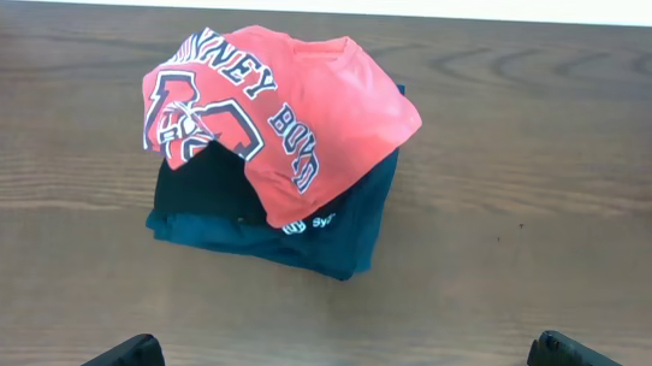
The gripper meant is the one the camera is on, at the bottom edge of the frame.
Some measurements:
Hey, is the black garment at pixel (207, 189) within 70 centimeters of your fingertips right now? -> yes
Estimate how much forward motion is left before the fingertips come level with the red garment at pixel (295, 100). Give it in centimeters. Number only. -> 34.4
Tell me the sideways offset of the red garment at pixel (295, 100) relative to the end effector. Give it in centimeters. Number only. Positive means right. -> -5.5
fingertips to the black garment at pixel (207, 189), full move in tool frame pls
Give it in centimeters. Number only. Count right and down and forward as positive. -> (-14.8, 8.5, 31.0)
